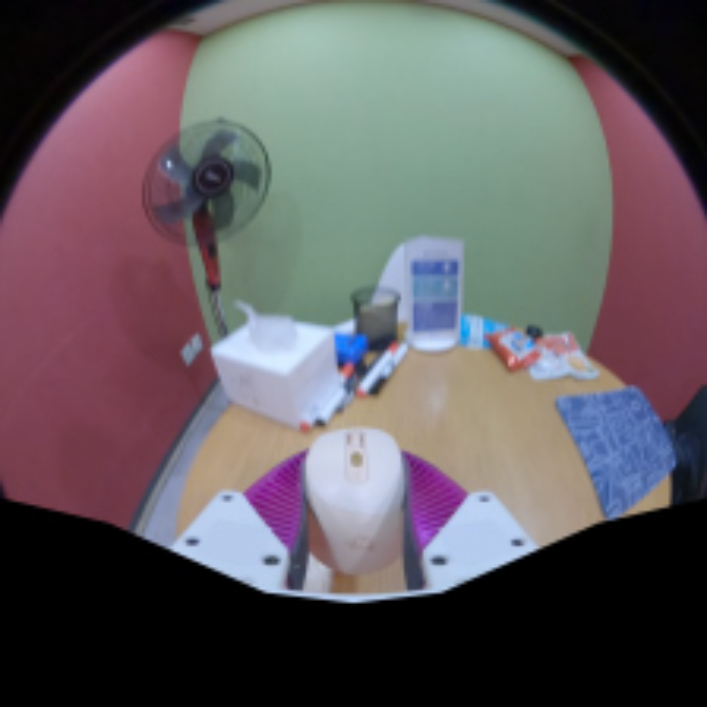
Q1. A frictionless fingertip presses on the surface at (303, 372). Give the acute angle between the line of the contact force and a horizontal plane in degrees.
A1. 4 degrees.

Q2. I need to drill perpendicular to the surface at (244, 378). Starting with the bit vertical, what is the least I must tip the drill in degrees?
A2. 89 degrees.

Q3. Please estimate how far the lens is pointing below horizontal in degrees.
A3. 32 degrees.

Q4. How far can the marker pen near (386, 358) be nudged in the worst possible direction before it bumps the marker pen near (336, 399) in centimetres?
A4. 1.8cm.

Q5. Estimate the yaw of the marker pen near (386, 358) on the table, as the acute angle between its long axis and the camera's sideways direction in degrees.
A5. 63 degrees.

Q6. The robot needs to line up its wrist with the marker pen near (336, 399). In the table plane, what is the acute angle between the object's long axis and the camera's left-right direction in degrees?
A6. 59 degrees.

